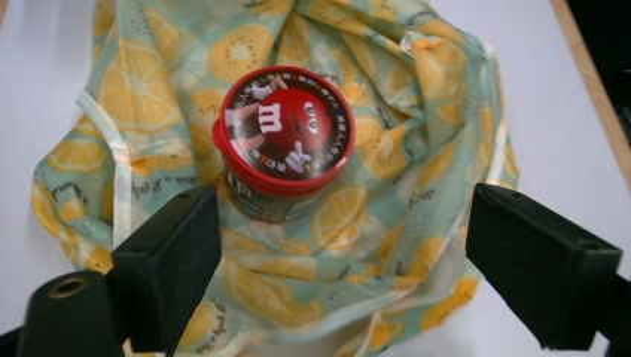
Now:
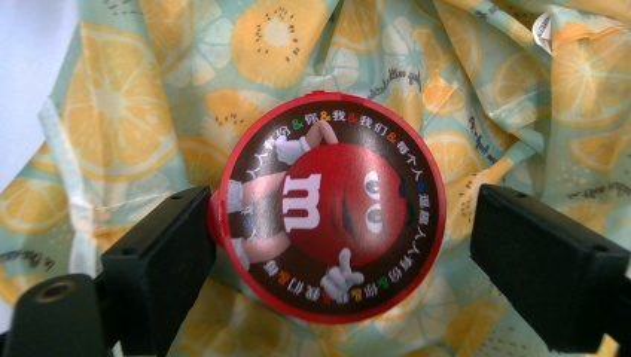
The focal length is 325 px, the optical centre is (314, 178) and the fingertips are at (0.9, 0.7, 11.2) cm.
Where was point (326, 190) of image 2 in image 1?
[283, 111]
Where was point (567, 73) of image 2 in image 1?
[424, 67]
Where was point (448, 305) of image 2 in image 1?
[381, 232]
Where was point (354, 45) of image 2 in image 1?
[293, 62]
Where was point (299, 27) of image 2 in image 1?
[256, 46]
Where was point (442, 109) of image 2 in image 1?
[358, 102]
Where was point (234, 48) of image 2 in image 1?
[210, 63]
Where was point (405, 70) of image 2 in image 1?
[327, 73]
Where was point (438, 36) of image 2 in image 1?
[348, 56]
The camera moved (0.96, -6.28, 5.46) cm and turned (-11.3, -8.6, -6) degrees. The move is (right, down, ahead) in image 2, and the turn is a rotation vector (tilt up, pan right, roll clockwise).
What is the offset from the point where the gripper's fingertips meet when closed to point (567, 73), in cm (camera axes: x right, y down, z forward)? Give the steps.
In image 1: (424, 67)
Lens distortion: small
With the camera's turn undone = (424, 67) rotated by (11.3, 8.6, 6) degrees = (513, -5)
Parallax in y = -5 - 73 = -78 px
Pixels from centre = -5 - 178 = -183 px
Depth = (focal length * move down - pixels from centre * move ahead) / parallax = (325 * (-6.28) - (-183) * 5.46) / (-78) = (-2041 - (-999.18)) / (-78) = -1041.82 / (-78) = 13.4 cm
Right of the camera = (x - centre x) * depth / focal length = (567 - 314) * 13.4 / 325 = 10.4 cm
Down from the camera = (y - centre y) * depth / focal length = (73 - 178) * 13.4 / 325 = -4.3 cm
Offset = (right, down, depth) - fingertips = (10.4, -4.3, 13.4) - (0.9, 0.7, 11.2) = (9.5, -5.0, 2.2) cm
Between the fingers? no
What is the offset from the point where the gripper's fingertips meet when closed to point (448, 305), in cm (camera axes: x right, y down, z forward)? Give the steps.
In image 1: (381, 232)
Lens distortion: small
With the camera's turn undone = (381, 232) rotated by (11.3, 8.6, 6) degrees = (430, 178)
Parallax in y = 178 - 305 = -127 px
Pixels from centre = 178 - 178 = 0 px
Depth = (focal length * move down - pixels from centre * move ahead) / parallax = (325 * (-6.28) - 0 * 5.46) / (-127) = (-2041 - 0) / (-127) = -2041 / (-127) = 16.1 cm
Right of the camera = (x - centre x) * depth / focal length = (448 - 314) * 16.1 / 325 = 6.6 cm
Down from the camera = (y - centre y) * depth / focal length = (305 - 178) * 16.1 / 325 = 6.3 cm
Offset = (right, down, depth) - fingertips = (6.6, 6.3, 16.1) - (0.9, 0.7, 11.2) = (5.7, 5.6, 4.9) cm
Between the fingers? no
